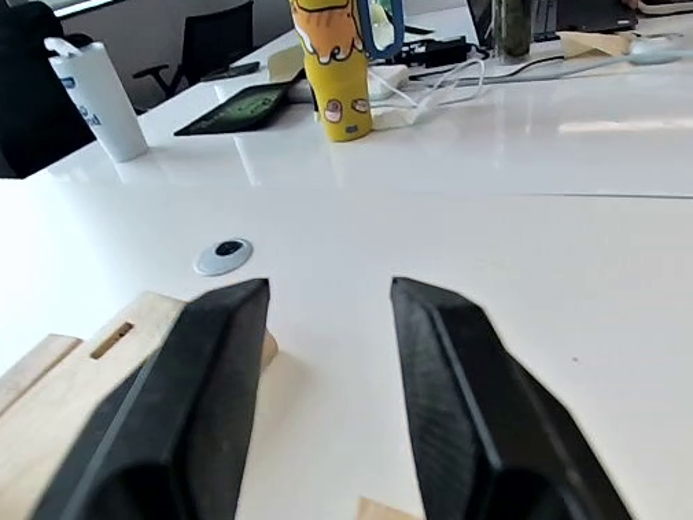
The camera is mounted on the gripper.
Which lies at the greater depth: the surface at [213, 121] or the surface at [242, 148]?
the surface at [213, 121]

Which lies at the greater depth: the surface at [382, 152] or the surface at [258, 349]?
the surface at [382, 152]

Which lies at the greater depth: the surface at [297, 340] or the surface at [121, 159]?
the surface at [121, 159]

In three-dimensional space, how far apart are the surface at [258, 349] and the surface at [382, 152]? A rough figure will do.
469 millimeters

Let me know the depth of the surface at [354, 185]. A rough figure will do.
472 millimeters

